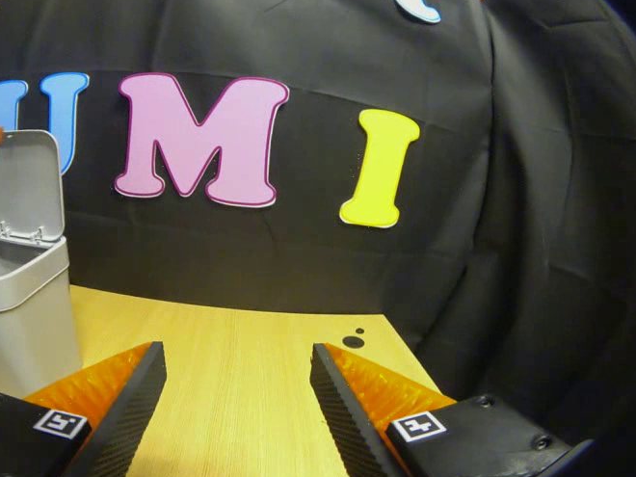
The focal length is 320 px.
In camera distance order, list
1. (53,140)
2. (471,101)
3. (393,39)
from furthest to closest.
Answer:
1. (471,101)
2. (393,39)
3. (53,140)

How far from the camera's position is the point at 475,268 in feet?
2.84

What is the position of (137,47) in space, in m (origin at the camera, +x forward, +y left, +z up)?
(0.450, 0.350, 0.473)

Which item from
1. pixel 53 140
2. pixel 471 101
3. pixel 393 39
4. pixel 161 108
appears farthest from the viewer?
pixel 471 101

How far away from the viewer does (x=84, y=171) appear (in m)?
0.50

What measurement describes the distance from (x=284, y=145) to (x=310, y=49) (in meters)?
0.27

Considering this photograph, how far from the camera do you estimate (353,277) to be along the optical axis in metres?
0.81

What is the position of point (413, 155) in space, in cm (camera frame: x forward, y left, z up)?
(71.9, -25.0, 22.5)

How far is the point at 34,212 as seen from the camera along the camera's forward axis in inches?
12.11

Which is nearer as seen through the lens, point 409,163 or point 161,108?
point 161,108

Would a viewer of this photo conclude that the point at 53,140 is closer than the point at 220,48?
Yes

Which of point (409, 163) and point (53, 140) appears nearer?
point (53, 140)

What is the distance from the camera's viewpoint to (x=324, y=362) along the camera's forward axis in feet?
0.44

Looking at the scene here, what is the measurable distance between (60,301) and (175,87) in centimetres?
51.2

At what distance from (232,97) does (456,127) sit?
591 millimetres

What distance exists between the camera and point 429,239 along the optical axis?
2.718 ft

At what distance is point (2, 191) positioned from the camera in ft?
0.90

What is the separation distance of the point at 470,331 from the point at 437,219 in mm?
426

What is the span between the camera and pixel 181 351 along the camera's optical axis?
1.825ft

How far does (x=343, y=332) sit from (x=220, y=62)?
2.586 ft

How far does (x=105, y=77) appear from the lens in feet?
1.47

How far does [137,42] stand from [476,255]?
1.10m

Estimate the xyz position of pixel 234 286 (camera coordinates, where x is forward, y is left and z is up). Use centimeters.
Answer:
(73.8, 20.4, -13.8)
